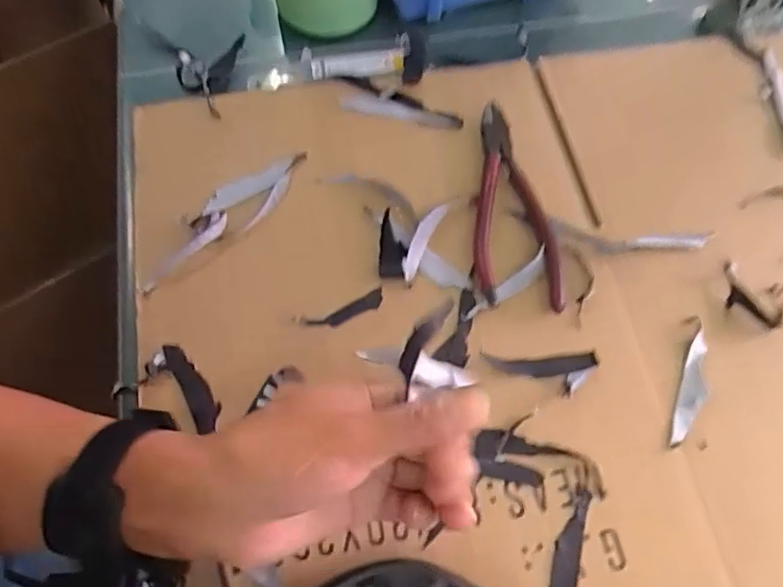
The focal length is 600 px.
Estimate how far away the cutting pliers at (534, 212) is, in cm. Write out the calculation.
Opposite edges: (482, 114), (498, 298)
True size across the view ≈ 11.9 cm
Apparent size = √((498 - 482)² + (298 - 114)²) = 185 px
Distance = focal length × true size / apparent size = 600 × 11.9 / 185 = 38.6 cm
